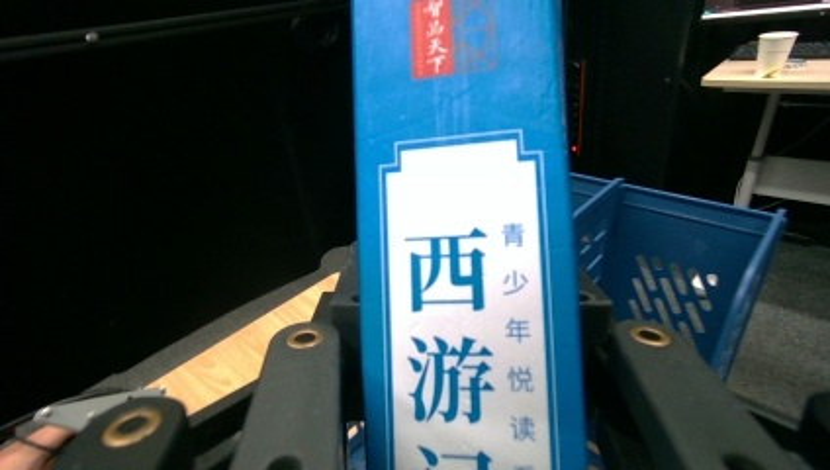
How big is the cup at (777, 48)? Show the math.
Real size: about 10.8 cm
Edge pixels: (777, 32), (777, 75)
Size in pixels = 75 - 32 = 43 px
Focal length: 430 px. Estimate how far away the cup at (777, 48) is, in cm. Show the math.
Depth = focal length * real size / size in pixels = 430 * 10.8 / 43 = 108.0 cm
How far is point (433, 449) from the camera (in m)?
0.07
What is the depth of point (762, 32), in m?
1.38
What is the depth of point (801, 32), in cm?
130.5
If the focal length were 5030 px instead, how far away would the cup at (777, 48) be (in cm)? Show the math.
Depth = focal length * real size / size in pixels = 5030 * 10.8 / 43 = 1263.3 cm
